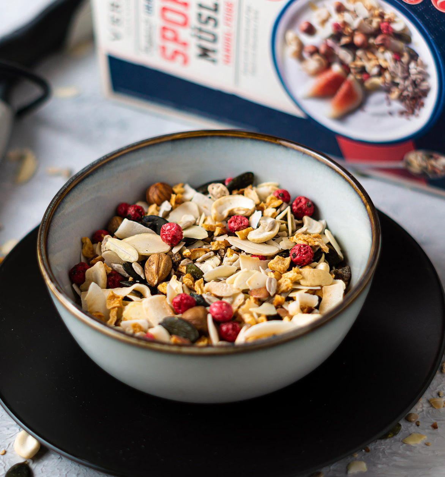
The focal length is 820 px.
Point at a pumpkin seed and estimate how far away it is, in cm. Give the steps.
Location: (180, 328)
Edge pixels: (162, 320), (199, 337)
Apparent span = √((199 − 162)² + (337 − 320)²) = 41 px
Physical span ≈ 1.5 cm
Depth = focal length × physical span ÷ apparent span = 820 × 1.5 ÷ 41 = 30.0 cm
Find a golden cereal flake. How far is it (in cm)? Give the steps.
Location: (310, 240)
Edge pixels: (291, 236), (329, 249)
Apparent span = √((329 − 291)² + (249 − 236)²) = 40 px
Physical span ≈ 1.6 cm
Depth = focal length × physical span ÷ apparent span = 820 × 1.6 ÷ 40 = 32.8 cm
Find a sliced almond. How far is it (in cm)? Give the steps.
Location: (253, 246)
Edge pixels: (227, 240), (276, 252)
Apparent span = √((276 − 227)² + (252 − 240)²) = 50 px
Physical span ≈ 2.1 cm
Depth = focal length × physical span ÷ apparent span = 820 × 2.1 ÷ 50 = 34.4 cm
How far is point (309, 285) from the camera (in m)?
0.317
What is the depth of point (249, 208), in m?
0.355
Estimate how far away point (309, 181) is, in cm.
35.3
